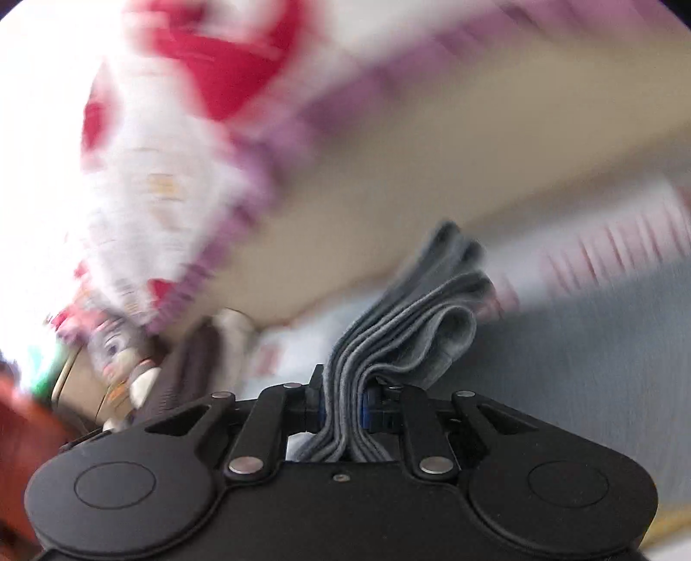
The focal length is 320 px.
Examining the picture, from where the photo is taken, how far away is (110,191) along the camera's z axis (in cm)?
33.7

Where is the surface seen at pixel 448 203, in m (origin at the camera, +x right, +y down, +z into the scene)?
(0.112, -0.089, 0.310)

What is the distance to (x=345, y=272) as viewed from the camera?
400mm

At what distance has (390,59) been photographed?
0.21 metres

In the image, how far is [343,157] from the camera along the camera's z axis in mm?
293

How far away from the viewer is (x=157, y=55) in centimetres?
20.4

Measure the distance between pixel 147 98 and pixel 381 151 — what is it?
26.1 cm

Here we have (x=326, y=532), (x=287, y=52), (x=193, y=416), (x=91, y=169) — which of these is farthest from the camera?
(x=91, y=169)

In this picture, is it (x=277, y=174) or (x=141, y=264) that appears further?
(x=141, y=264)

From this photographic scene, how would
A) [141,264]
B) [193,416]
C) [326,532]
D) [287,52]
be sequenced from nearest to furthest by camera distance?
[326,532]
[193,416]
[287,52]
[141,264]

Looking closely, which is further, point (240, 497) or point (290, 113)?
point (290, 113)

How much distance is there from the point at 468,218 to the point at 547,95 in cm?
16.1

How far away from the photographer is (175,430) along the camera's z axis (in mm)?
66

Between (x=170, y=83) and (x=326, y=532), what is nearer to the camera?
(x=326, y=532)

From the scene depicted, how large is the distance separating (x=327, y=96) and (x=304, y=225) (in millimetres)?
155

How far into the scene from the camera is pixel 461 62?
0.673 ft

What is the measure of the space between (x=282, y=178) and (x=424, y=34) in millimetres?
204

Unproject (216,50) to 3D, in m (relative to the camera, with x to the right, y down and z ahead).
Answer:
(-0.115, -0.216, 0.207)

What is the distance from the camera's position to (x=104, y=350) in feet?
2.25

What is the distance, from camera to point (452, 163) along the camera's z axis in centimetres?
27.9

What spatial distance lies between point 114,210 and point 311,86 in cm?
33.6

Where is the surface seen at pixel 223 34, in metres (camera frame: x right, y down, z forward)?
(-0.107, -0.228, 0.196)

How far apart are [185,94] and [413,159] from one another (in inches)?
9.38
